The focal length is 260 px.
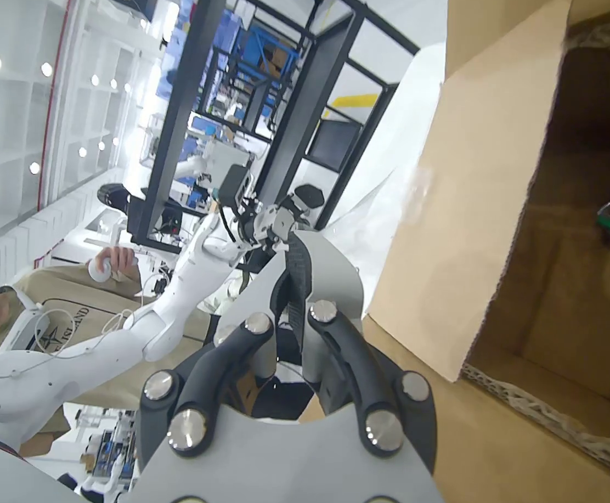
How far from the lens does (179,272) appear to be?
543 mm

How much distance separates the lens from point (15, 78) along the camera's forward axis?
2847 mm

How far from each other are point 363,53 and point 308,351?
8.441ft

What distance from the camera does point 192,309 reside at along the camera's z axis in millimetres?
572

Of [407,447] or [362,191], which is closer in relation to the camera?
[407,447]

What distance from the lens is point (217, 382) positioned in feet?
0.222

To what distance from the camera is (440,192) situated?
214 mm

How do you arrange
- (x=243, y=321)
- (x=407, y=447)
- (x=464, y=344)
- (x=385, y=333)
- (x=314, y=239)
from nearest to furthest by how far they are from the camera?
(x=407, y=447) < (x=243, y=321) < (x=314, y=239) < (x=464, y=344) < (x=385, y=333)

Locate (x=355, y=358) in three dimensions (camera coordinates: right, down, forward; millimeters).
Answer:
(13, 29, 72)

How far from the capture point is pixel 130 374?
2.451 feet

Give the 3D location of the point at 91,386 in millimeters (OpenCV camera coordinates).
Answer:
(-380, 243, 457)

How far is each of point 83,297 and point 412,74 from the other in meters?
1.082

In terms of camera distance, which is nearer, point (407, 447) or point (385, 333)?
point (407, 447)

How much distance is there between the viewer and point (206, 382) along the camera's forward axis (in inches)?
2.62

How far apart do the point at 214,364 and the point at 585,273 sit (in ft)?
1.084

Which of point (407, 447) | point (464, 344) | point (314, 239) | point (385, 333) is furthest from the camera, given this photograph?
point (385, 333)

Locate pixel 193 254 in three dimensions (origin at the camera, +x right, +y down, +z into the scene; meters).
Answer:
(-0.227, 0.012, 0.531)

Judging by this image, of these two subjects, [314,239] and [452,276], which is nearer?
[314,239]

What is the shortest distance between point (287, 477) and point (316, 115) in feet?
2.571

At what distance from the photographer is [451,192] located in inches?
8.05

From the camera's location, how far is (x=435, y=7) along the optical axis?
1450 millimetres

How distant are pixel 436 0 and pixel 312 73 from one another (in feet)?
4.587

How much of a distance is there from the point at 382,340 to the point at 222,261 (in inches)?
15.99
